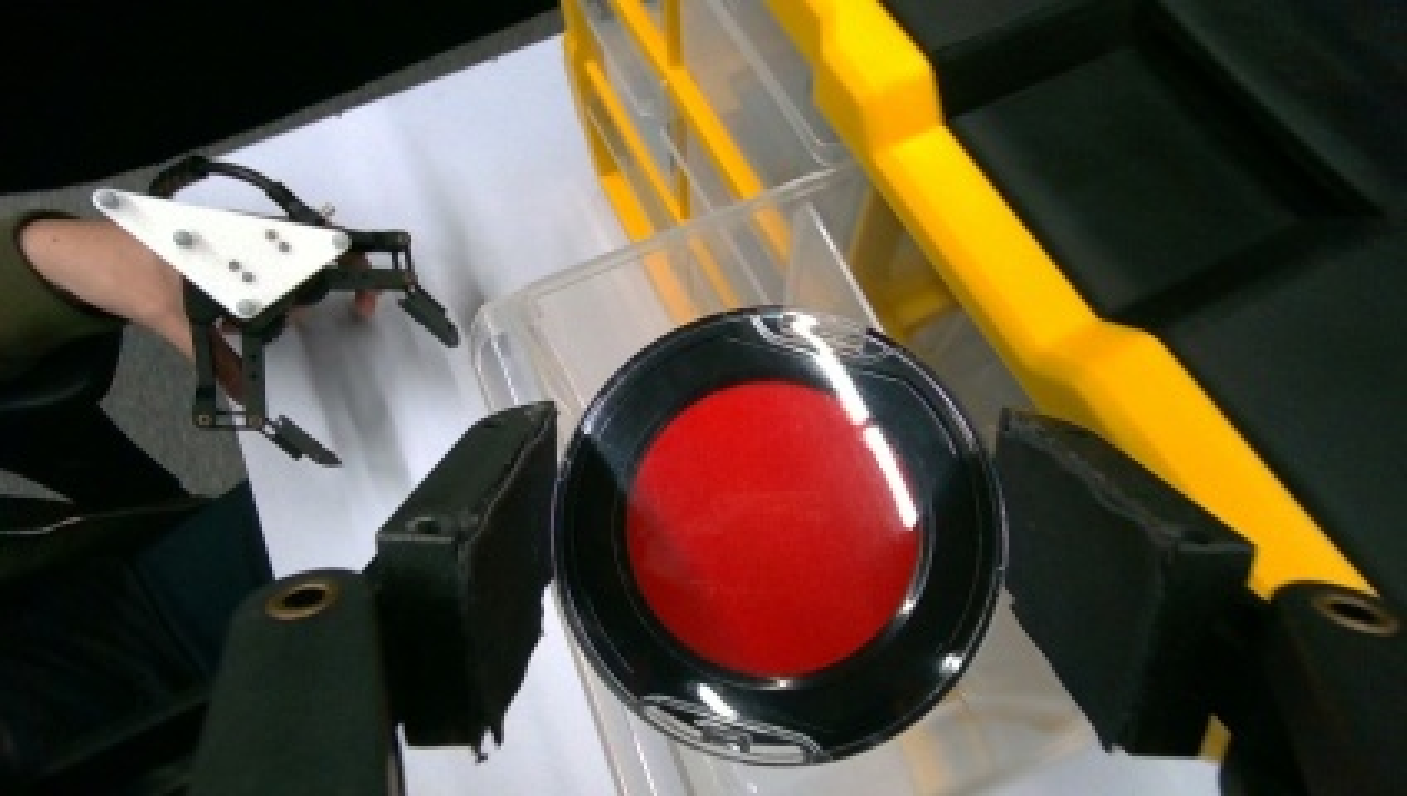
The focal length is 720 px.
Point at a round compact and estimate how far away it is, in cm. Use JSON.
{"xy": [778, 525], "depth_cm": 8.1}
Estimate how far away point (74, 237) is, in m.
0.365
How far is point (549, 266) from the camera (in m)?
0.497
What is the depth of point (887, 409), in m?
0.084
